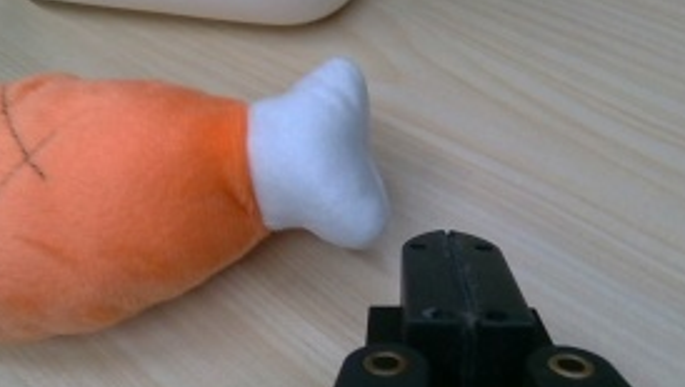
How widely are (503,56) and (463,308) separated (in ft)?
0.501

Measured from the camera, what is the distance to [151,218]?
13.6cm

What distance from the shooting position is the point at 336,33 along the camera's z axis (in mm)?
226

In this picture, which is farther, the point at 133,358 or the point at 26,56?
the point at 26,56

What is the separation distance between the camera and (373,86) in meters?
0.207

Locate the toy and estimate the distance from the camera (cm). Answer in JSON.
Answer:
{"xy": [51, 218], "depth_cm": 13.1}

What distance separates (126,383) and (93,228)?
5.1cm

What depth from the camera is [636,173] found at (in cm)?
17.3

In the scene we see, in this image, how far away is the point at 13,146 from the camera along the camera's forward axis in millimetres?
139

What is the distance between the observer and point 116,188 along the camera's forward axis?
13.5cm

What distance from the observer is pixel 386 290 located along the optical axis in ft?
0.528

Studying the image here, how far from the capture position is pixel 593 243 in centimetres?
16.1

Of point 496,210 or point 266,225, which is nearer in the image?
point 266,225

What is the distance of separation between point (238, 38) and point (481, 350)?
187mm

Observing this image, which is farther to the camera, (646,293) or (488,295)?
(646,293)

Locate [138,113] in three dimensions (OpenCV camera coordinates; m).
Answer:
(-0.050, -0.020, 0.142)

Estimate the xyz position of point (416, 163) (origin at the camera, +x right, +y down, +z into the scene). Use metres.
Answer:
(0.026, -0.010, 0.186)

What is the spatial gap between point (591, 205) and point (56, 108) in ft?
0.510
